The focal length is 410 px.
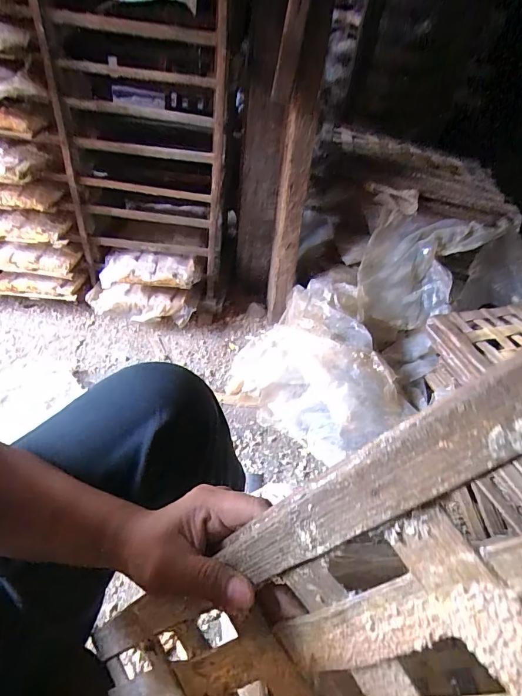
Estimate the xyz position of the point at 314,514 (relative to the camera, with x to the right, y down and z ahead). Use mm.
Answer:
(25, 78, 192)

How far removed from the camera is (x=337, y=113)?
1.615 metres

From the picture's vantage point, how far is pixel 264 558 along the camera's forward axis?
222mm

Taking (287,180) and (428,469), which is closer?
(428,469)

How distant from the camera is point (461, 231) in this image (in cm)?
114.5

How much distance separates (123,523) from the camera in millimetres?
295

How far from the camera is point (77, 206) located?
40.51 inches

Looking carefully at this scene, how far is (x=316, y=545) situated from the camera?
7.73 inches

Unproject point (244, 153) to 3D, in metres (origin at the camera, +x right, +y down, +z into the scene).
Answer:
(-0.041, -0.496, 1.053)

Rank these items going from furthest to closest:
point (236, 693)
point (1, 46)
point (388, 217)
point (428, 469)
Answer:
point (388, 217) > point (1, 46) > point (236, 693) > point (428, 469)

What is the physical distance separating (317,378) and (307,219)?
59.9 centimetres

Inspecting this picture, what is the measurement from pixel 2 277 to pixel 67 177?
13.72 inches

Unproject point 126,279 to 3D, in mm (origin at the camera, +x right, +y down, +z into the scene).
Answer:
(-366, -186, 1119)

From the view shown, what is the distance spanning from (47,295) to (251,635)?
3.734 ft

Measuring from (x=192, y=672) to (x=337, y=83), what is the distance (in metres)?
1.602

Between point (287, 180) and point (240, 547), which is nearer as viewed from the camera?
point (240, 547)

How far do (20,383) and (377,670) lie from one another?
1.104 metres

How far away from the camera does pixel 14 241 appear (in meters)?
1.065

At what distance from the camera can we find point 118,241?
1145 millimetres

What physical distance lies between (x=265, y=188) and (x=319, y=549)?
1.097 metres

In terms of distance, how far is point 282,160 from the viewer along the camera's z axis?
1.003m

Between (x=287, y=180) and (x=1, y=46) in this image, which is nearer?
(x=1, y=46)

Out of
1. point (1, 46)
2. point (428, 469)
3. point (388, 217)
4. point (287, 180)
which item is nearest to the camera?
point (428, 469)
